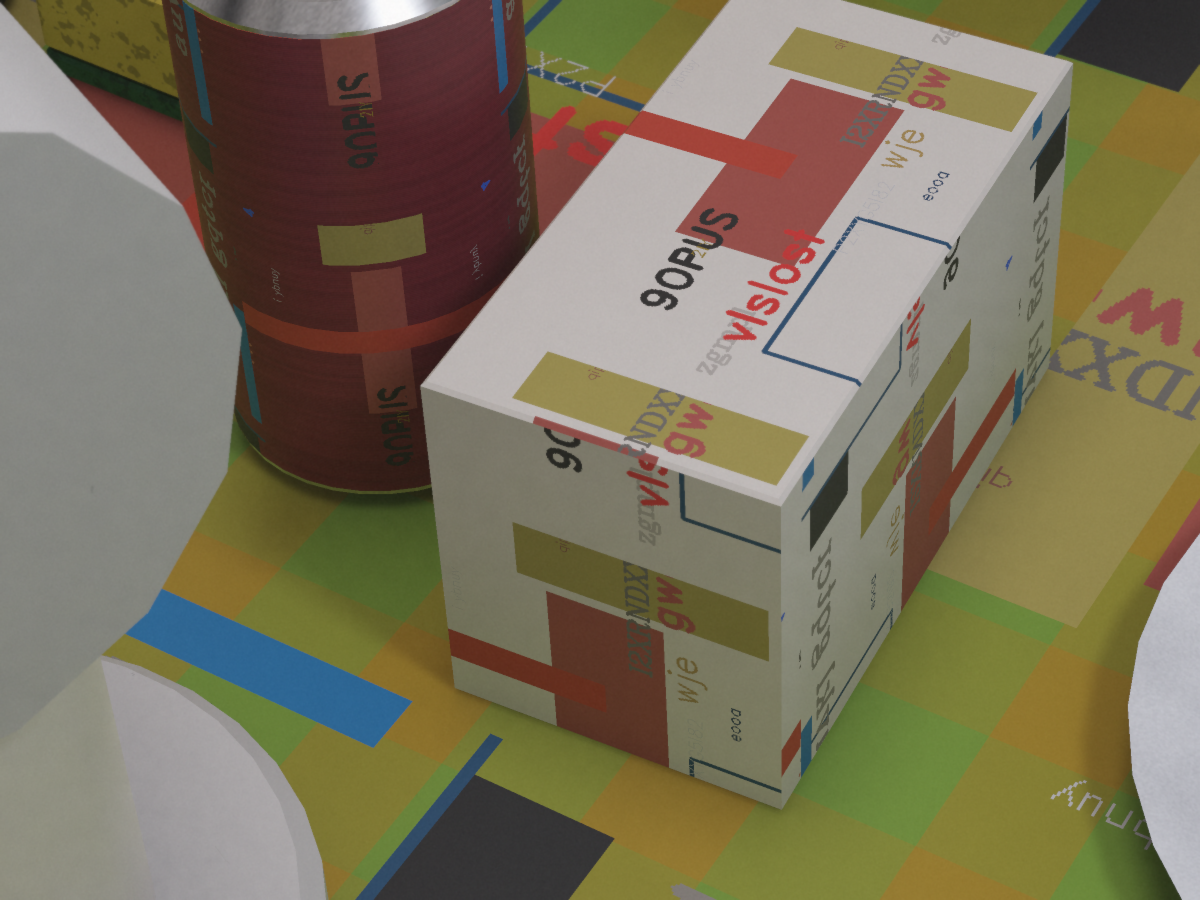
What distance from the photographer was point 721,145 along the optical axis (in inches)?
22.61

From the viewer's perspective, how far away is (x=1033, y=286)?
2.009 ft

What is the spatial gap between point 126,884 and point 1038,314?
230mm

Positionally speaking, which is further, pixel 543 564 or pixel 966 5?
pixel 966 5

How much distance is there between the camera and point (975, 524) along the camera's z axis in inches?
24.15

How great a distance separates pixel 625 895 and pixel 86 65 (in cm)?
27.1

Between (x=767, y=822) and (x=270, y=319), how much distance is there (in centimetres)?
13.6

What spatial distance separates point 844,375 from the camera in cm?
52.9

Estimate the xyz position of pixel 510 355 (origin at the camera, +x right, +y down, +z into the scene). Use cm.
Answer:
(-1.5, -1.6, 53.6)

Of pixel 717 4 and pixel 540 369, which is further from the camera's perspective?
pixel 717 4

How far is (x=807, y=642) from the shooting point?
1.790 feet

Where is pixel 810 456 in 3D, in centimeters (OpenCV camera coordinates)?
(3.5, 0.1, 51.6)

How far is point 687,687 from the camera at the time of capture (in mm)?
552

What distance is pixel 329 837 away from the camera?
56.4 centimetres

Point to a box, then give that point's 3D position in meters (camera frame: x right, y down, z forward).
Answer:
(749, 385), at (0.025, -0.011, 0.528)

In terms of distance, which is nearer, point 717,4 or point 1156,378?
point 1156,378

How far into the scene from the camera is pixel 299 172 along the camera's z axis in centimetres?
56.4

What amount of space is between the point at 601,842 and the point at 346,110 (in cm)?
13.9
